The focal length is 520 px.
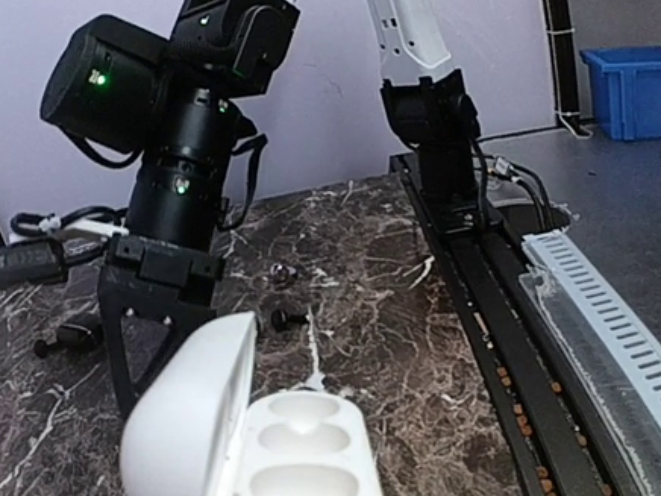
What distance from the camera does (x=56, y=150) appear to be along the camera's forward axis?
2.536 ft

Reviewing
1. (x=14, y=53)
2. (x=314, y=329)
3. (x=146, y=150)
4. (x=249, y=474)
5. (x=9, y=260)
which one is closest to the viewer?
(x=249, y=474)

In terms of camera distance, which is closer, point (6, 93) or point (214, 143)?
point (214, 143)

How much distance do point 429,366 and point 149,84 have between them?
25.4 cm

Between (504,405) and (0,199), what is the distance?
88.7 centimetres

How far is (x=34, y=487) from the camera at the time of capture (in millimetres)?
293

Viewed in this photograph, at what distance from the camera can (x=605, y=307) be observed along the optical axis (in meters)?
0.352

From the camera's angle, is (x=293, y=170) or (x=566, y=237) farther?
(x=293, y=170)

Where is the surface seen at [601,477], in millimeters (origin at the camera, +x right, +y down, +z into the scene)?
(149, 122, 238)

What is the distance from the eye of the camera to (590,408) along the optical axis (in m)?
0.274

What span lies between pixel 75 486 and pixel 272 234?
37.7 cm

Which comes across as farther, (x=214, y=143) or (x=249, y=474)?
(x=214, y=143)

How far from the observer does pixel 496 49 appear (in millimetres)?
723

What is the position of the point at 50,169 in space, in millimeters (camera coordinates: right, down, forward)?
(-471, -137, 786)

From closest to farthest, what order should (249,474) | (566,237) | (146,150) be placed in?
(249,474), (146,150), (566,237)

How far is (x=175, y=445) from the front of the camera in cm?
6.6

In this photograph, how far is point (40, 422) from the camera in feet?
1.178

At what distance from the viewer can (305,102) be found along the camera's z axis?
2.461 ft

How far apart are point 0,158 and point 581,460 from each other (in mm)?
929

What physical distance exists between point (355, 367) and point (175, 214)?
0.166 m

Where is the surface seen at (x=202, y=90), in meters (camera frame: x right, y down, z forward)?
(-0.076, -0.095, 0.295)

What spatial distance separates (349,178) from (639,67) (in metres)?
0.464

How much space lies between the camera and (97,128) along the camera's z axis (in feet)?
0.872
